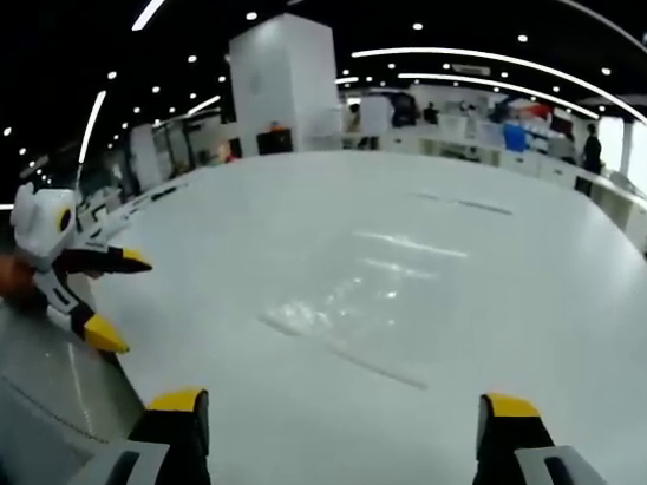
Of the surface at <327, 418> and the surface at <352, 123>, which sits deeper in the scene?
The surface at <352, 123>
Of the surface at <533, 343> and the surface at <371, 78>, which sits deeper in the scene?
The surface at <371, 78>
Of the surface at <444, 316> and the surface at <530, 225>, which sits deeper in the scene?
The surface at <530, 225>
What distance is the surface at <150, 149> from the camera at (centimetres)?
308.0 centimetres
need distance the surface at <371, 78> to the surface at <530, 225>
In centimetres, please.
528.7 centimetres
